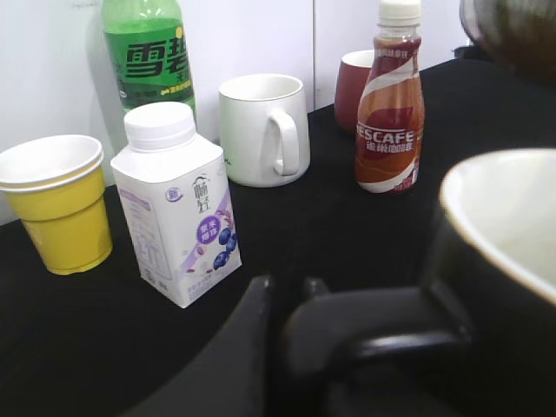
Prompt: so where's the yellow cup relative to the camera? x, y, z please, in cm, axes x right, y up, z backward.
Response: (-14.3, -0.4, -27.9)

